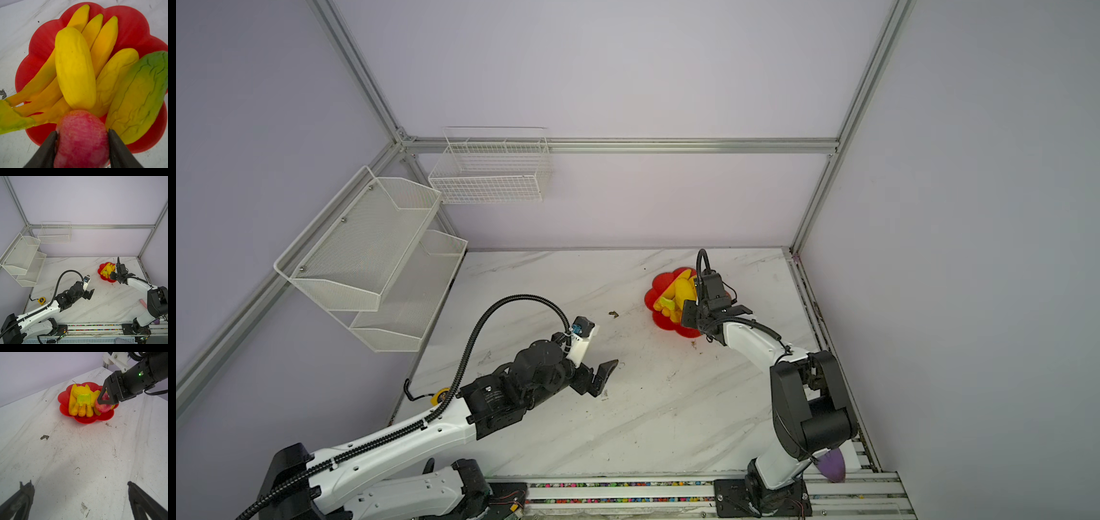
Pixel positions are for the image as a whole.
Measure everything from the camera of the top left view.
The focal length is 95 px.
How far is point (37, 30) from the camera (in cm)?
19.0
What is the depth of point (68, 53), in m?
0.121
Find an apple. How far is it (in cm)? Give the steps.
Location: (82, 140)
Edges: (58, 139), (108, 139)
Size in pixels = 108 - 58 = 50 px
True size: about 4.5 cm
Distance = focal length * true size / size in pixels = 95 * 4.5 / 50 = 8.6 cm
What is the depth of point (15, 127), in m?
0.087
